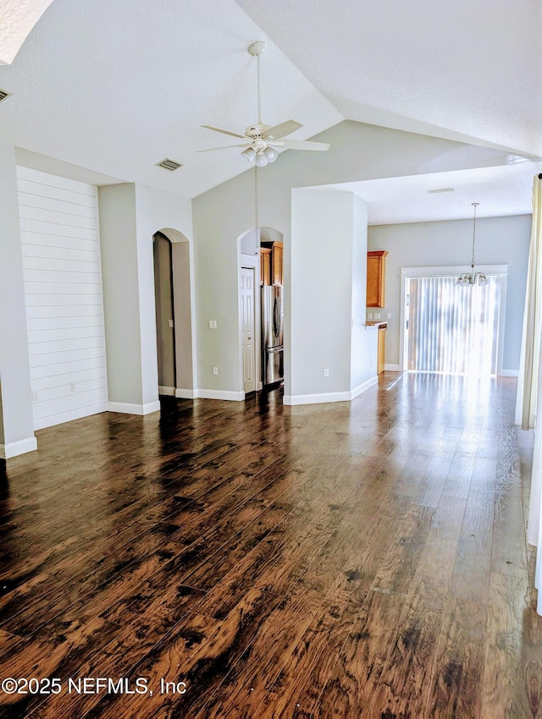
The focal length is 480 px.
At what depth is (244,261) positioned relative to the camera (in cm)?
720

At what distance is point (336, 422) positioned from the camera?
573cm

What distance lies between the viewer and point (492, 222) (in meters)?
8.53

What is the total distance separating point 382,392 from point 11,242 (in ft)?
17.8

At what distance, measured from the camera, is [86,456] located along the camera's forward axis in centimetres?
464

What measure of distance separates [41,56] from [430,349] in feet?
26.0

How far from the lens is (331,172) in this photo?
6066mm

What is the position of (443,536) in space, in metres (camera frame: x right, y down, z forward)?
(1.07, 1.10, 2.96)

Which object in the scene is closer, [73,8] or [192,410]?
[73,8]

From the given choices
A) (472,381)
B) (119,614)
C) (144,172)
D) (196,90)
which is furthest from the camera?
(472,381)

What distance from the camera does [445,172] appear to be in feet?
17.9

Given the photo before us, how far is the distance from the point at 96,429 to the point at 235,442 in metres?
1.80

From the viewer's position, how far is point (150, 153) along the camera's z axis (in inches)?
212

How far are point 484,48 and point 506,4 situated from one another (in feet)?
1.76

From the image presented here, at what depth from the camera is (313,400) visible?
266 inches

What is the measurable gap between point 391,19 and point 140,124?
9.09 feet

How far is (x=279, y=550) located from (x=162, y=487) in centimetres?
135

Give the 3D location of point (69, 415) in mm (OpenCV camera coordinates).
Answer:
(-2529, 705, 5973)

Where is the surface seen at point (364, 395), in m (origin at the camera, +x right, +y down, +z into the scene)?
(1.42, 0.55, 7.24)

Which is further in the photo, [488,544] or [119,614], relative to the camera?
[488,544]

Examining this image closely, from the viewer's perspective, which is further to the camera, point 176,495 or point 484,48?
point 176,495

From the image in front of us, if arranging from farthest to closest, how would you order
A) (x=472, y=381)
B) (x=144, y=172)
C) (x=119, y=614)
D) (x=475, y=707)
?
(x=472, y=381) → (x=144, y=172) → (x=119, y=614) → (x=475, y=707)

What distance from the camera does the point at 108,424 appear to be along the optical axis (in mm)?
5852
